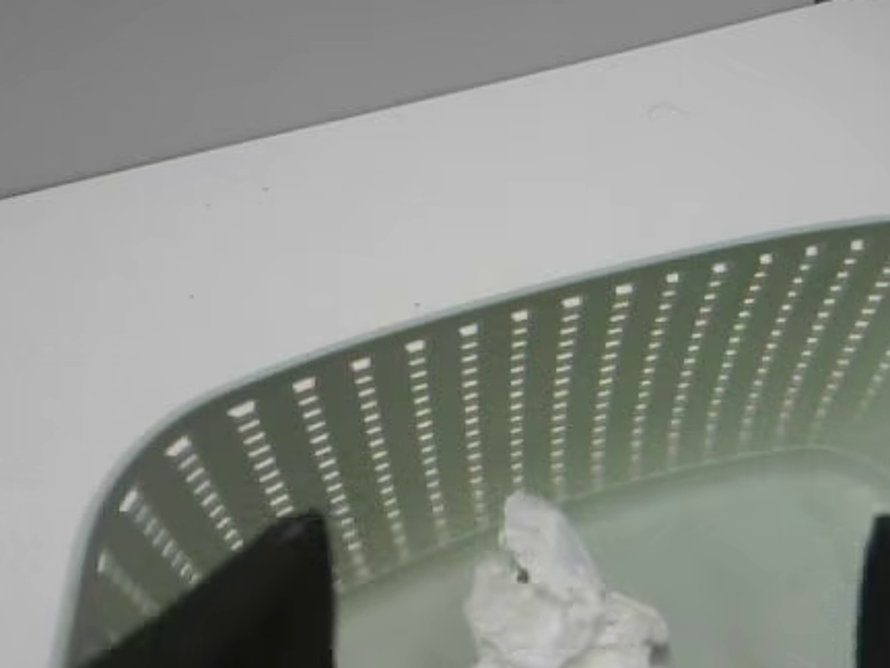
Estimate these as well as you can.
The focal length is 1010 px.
how much further forward from the gripper tips to the white waste paper wad
(in centimeters)
Answer:
11.8
Compute the distance between the fingertips and the basket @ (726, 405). (in centimeters)
Answer:
19.8
Before grasping the white waste paper wad, what lateral and vertical alignment move is needed? (in centimeters) Use signs: + is right and up.
Answer:
[-0.4, -10.6]
